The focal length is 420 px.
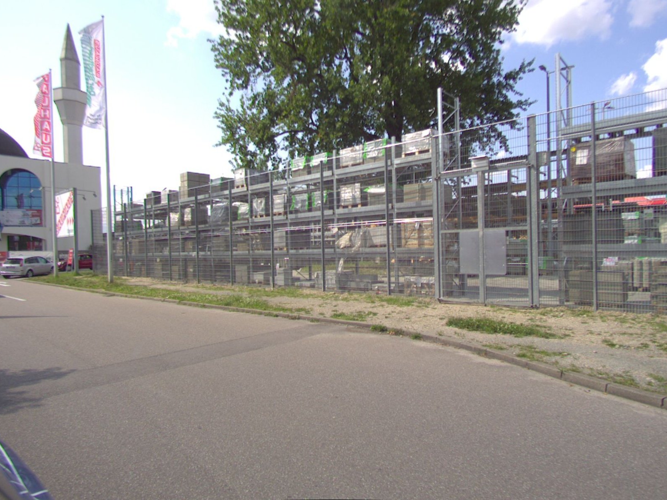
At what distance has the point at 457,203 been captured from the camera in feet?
38.9

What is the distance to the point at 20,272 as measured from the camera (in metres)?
29.7

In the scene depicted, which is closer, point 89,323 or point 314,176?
point 89,323

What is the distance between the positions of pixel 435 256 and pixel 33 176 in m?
50.3

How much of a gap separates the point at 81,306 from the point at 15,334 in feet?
14.0

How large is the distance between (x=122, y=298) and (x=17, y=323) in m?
5.47

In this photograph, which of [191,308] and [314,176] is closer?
[191,308]

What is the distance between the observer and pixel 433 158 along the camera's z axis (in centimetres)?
1051

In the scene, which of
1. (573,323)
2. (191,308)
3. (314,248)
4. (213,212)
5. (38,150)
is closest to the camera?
(573,323)

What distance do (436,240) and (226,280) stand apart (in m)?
10.2

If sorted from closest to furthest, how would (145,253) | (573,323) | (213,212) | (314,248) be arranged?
(573,323)
(314,248)
(213,212)
(145,253)

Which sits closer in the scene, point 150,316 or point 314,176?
point 150,316

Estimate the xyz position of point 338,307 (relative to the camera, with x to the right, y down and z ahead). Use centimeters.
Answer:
(11, 133, 984)

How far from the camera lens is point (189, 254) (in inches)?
737

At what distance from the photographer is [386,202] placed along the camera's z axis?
11487mm

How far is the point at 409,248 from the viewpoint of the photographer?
11457 millimetres

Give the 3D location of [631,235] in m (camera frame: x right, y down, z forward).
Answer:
(5.65, -0.27, 7.84)

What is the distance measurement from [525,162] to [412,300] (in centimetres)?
408

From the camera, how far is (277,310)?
9.95m

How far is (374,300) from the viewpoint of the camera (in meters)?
10.7

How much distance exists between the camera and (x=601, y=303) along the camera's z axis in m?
8.78

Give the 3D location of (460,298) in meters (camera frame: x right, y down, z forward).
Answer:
(3.10, 1.16, 10.16)

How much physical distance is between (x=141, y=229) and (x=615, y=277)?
20.8 metres
